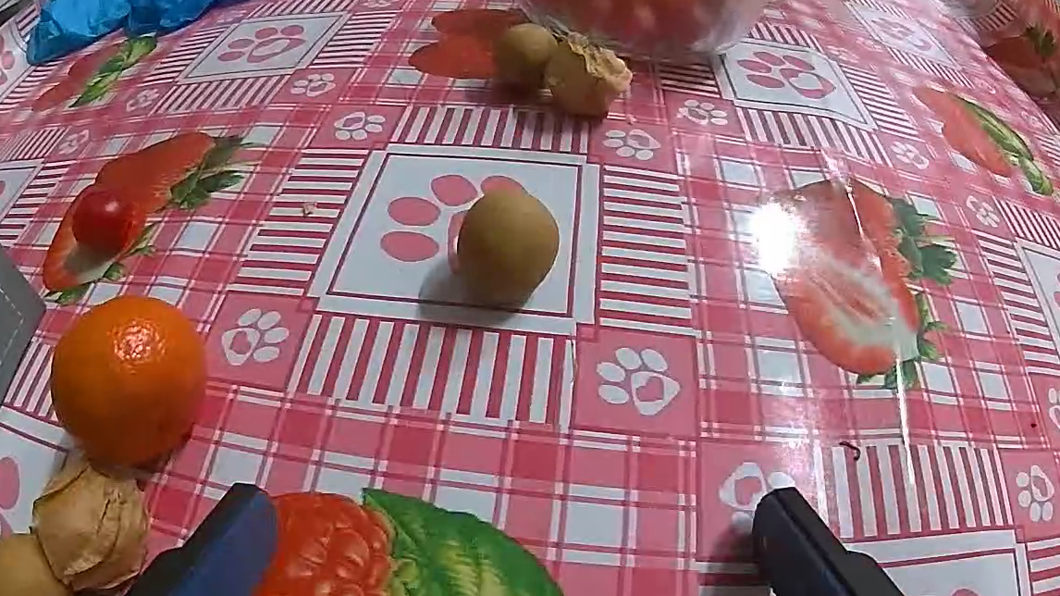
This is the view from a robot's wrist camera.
After a horizontal flip of the image, would the orange fruit located at 129,364 sit on the left side of the brown round fruit located at 509,234?
Answer:
no
Suppose a cable pulls the orange fruit located at 129,364 and the cherry tomato located at 103,222 toward the lens at the same speed. Does the cherry tomato located at 103,222 arrive first?
Answer:
no
Sweeping your eyes across the image from right to left, which do you reach first, the orange fruit located at 129,364 or the brown round fruit located at 509,234?
Answer:
the brown round fruit
If a printed copy of the photo were rotated by 180 degrees once, where would the cherry tomato located at 103,222 be, right or left?
Answer:
right
